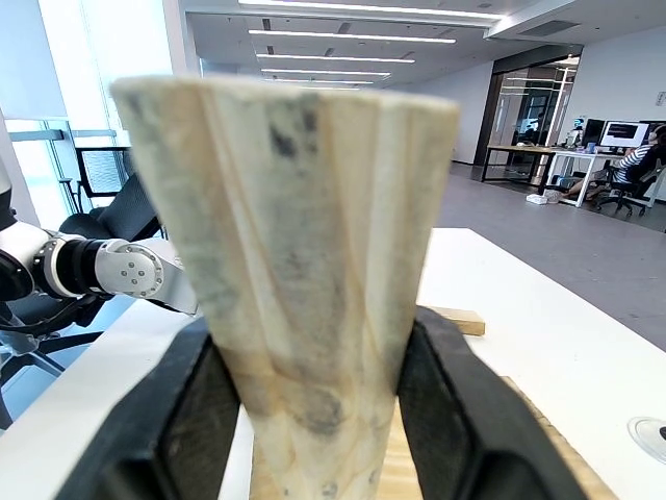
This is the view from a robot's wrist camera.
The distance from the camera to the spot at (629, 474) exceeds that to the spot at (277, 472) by 162 mm.
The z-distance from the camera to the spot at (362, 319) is 66 mm.
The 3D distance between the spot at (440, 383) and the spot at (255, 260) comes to 43 mm.
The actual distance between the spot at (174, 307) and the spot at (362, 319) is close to 333 mm.
